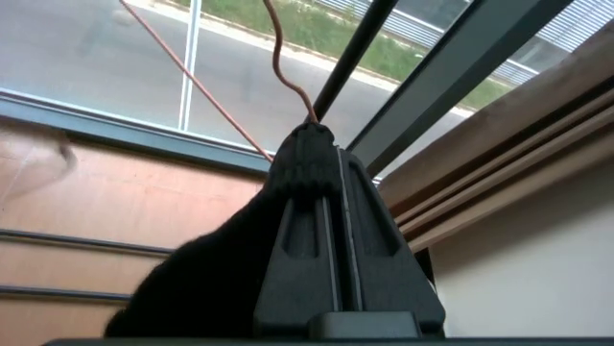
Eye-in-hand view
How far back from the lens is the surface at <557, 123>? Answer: About 0.745 meters.
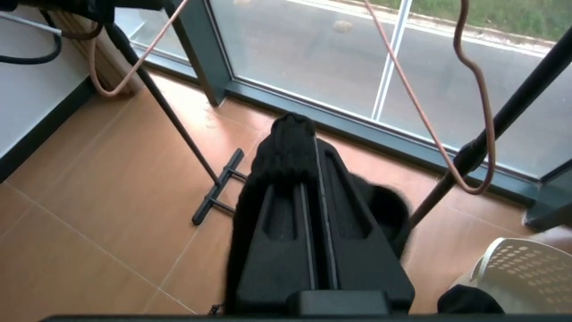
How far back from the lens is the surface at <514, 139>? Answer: About 1.057 meters.
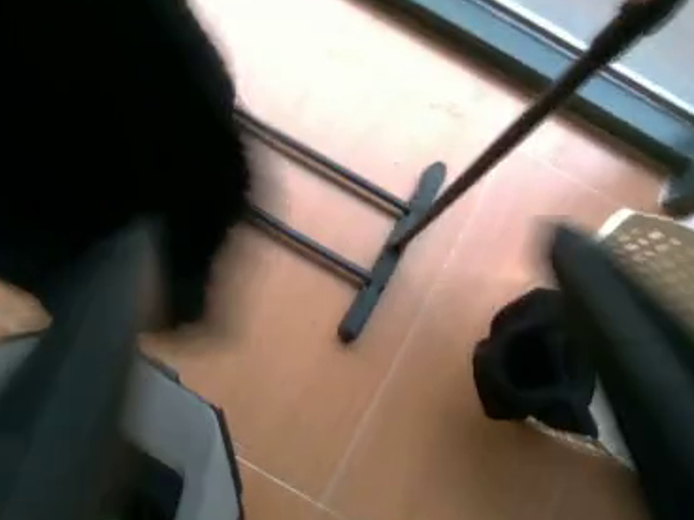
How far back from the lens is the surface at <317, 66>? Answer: About 1.244 meters.
